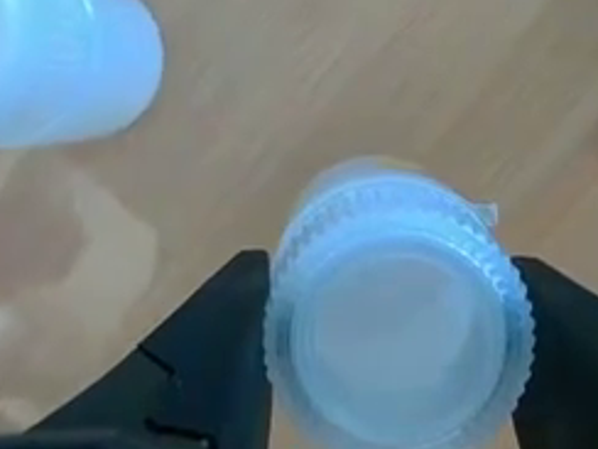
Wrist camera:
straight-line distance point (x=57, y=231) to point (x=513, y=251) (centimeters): 19
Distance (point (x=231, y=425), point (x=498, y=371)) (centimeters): 4
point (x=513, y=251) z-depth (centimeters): 31
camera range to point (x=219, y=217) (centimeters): 17
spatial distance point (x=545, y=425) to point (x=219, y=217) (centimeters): 9
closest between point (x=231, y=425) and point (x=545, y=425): point (x=231, y=425)
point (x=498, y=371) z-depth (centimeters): 9
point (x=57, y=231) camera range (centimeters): 17
